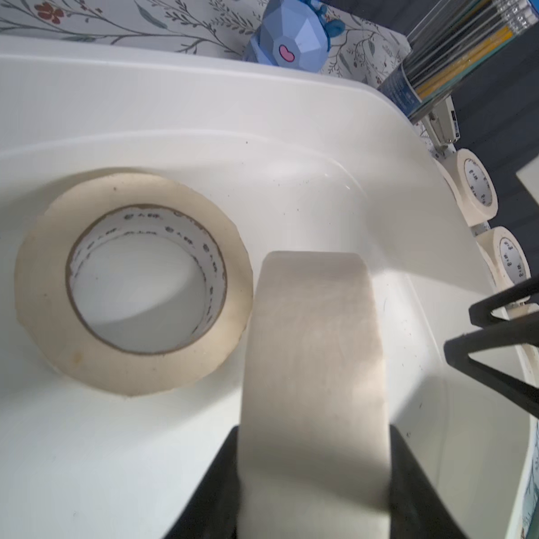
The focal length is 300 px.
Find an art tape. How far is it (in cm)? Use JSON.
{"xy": [315, 453], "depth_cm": 6.5}
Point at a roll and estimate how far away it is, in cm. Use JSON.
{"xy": [114, 206], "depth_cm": 16.4}
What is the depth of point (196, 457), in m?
0.185
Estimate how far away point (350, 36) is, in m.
0.452
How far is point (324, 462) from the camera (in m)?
0.065
